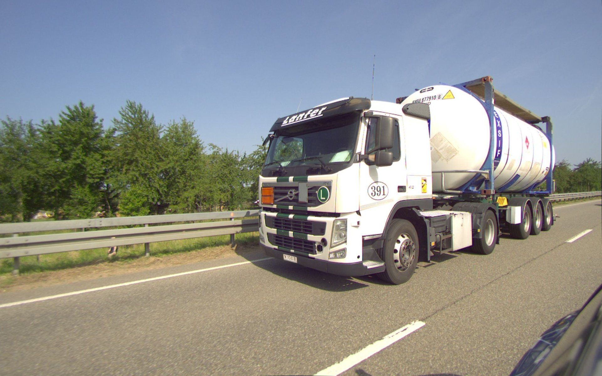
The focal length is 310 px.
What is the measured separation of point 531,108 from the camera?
10.0 metres

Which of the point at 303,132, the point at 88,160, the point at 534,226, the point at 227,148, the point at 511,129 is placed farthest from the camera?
the point at 227,148

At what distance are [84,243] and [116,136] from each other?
31.4m

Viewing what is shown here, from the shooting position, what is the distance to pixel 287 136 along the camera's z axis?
6.31m

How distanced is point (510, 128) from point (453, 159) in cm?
202

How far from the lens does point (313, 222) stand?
5165mm

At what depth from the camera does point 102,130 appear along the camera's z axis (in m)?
33.1

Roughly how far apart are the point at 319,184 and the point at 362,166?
803 millimetres

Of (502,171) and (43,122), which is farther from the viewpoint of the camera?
(43,122)

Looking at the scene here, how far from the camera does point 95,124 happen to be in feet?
106

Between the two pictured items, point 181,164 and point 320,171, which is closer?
point 320,171

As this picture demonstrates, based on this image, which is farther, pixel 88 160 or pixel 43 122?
pixel 43 122

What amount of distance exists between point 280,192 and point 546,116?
10839 mm

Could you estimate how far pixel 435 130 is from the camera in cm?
754

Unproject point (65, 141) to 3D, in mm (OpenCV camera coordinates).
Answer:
(-22255, -3983, 29851)

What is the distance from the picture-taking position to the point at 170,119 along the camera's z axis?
116 feet

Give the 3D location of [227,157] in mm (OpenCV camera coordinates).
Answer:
(-8492, -3219, 38038)

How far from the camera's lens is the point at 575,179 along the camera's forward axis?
7810 centimetres

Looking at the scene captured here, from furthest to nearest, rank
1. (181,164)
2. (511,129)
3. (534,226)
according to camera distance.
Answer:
(181,164) → (534,226) → (511,129)

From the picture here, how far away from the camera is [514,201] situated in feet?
30.2

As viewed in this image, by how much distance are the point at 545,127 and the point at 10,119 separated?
38916 millimetres

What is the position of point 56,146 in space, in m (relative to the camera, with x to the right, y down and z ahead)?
(-22.27, -3.36, 28.83)

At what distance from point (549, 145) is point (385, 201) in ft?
31.5
